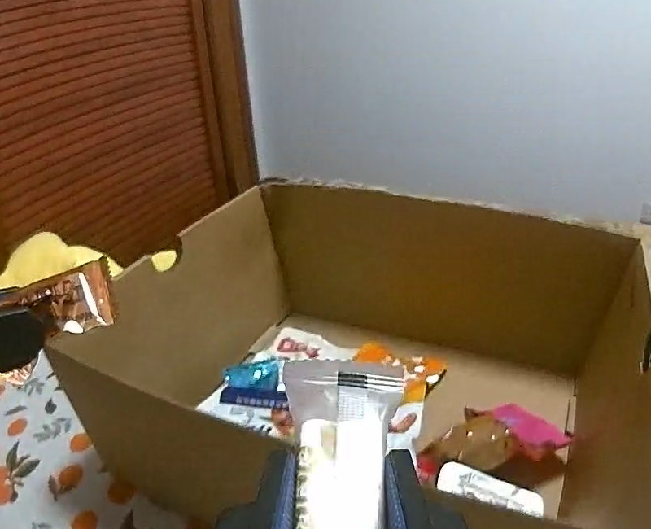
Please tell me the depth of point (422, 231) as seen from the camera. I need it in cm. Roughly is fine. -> ~37 centimeters
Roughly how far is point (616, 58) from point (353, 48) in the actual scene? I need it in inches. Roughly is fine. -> ~42 inches
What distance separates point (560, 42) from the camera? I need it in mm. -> ~1644 millimeters
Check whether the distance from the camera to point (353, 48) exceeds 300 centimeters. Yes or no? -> No
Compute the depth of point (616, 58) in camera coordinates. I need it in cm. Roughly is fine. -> ~157 centimeters
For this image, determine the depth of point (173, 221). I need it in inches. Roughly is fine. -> ~48 inches
